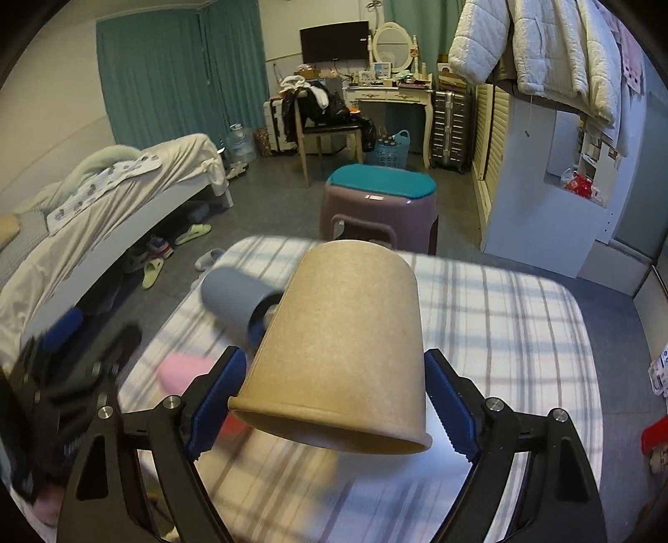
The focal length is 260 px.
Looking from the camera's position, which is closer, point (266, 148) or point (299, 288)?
point (299, 288)

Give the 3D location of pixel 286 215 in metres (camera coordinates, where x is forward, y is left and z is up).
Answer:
(1.535, 0.294, 0.399)

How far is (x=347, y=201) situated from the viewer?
667 millimetres

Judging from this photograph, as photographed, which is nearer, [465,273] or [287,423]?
[287,423]

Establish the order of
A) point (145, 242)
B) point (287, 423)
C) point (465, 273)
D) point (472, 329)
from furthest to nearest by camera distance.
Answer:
point (145, 242)
point (465, 273)
point (472, 329)
point (287, 423)

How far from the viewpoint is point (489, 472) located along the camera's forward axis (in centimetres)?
4.3

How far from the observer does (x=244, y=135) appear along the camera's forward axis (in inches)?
93.20

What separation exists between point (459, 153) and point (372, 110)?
90.0 centimetres

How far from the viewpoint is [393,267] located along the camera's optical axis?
4.78 inches

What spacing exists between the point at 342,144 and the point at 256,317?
264.7 cm

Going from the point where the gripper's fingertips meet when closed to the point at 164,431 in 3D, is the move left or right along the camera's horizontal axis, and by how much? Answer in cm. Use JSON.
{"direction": "left", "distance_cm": 5.1}

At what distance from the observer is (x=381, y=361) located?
84 mm

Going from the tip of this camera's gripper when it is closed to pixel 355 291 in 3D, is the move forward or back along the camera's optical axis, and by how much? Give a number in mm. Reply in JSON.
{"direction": "back", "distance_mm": 25}

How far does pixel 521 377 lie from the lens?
0.210 m

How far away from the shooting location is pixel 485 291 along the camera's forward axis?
30.2 cm

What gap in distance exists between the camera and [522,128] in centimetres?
65.6

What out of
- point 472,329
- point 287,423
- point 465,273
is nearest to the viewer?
point 287,423

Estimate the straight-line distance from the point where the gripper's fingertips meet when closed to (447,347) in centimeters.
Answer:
17.8

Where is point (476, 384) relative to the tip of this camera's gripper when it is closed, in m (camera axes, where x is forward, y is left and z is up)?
(0.088, -0.143, -0.069)

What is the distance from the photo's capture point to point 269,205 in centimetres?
166.9

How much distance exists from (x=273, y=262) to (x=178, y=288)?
1020 mm

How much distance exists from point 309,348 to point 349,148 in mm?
2742

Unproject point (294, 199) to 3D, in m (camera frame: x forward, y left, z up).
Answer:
(1.686, 0.275, 0.550)

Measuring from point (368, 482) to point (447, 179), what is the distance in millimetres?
2098

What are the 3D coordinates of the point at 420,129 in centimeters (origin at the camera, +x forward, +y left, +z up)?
(191.7, -76.6, 134.0)

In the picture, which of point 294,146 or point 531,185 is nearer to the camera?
point 531,185

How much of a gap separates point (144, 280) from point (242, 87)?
9.086 ft
